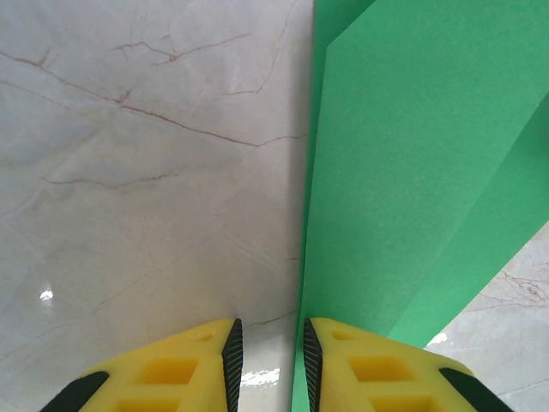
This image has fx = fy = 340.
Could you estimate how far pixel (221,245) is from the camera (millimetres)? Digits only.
84
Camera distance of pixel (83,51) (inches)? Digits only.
2.5
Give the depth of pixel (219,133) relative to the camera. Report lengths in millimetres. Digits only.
76
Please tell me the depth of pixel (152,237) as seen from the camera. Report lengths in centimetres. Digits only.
7.8
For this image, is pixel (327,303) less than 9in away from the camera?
Yes.
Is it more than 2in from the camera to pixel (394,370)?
Yes.
